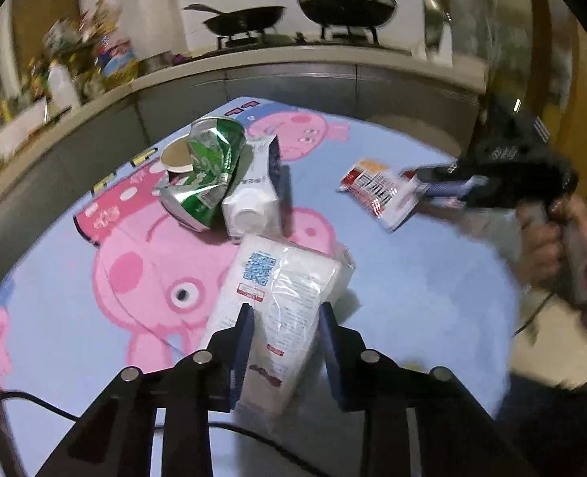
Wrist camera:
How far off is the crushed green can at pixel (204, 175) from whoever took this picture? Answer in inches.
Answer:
roughly 7.6 in
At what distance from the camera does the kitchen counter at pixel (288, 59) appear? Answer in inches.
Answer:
roughly 20.3 in
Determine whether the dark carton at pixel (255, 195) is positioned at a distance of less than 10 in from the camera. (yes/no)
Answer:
yes
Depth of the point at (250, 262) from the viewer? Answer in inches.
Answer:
roughly 5.6 in
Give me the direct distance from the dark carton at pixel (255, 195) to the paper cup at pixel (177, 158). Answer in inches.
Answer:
roughly 5.3 in
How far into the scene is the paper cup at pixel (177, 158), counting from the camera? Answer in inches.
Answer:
roughly 10.0 in
